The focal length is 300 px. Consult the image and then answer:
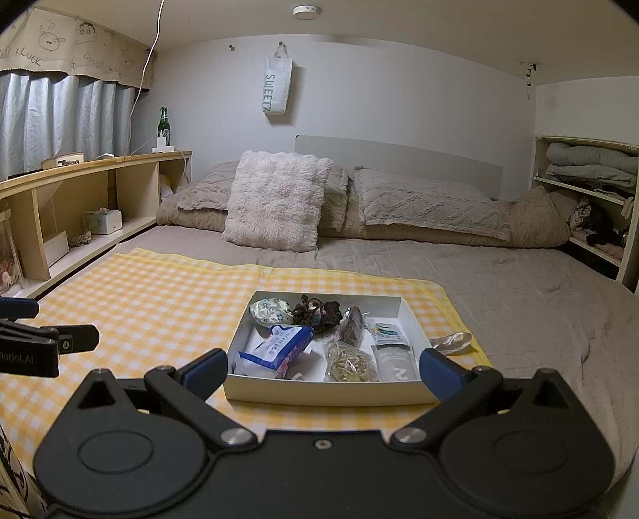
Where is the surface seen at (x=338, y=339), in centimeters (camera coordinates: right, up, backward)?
(2.1, -11.2, -52.6)

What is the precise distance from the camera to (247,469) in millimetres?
45

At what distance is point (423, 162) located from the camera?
1.414 metres

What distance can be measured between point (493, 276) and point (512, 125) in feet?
3.561

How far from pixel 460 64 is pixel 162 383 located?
1781 millimetres

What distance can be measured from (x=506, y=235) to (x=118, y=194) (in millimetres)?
1784

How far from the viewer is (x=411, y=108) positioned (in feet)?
4.259

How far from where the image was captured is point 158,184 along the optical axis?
3.619 feet

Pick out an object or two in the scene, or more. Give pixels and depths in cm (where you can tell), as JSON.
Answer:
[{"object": "yellow checked cloth", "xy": [139, 295], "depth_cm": 61.4}, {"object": "floral pouch", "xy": [269, 311], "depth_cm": 54.4}, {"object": "dark scrunchie", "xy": [317, 311], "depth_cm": 55.3}, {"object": "white tray", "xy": [319, 393], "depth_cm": 37.5}, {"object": "clear wrapper", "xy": [451, 341]}]

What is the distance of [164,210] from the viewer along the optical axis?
3.624ft

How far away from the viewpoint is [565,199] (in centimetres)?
121.3

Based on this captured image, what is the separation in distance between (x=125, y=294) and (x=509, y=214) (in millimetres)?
1569

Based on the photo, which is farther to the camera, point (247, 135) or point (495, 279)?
point (247, 135)

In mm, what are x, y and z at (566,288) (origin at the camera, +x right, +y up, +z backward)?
(858, -41, -806)

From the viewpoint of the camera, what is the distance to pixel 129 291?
62.1 cm

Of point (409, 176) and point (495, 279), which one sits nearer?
point (495, 279)

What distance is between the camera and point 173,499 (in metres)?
0.034

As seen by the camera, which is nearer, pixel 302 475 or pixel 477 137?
pixel 302 475
